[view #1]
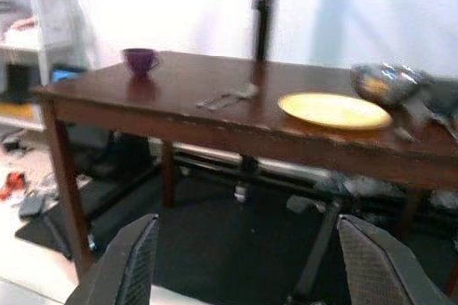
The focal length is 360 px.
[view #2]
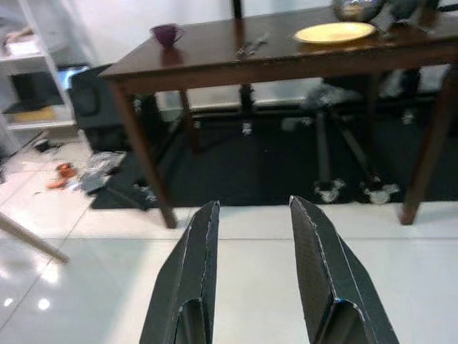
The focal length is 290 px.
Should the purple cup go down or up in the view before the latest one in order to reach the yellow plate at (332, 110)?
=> Down
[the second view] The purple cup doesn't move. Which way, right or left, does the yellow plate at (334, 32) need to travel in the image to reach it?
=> Left
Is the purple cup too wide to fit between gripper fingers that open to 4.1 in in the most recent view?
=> Nope
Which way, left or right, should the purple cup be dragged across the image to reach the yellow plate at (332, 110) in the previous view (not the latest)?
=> Right
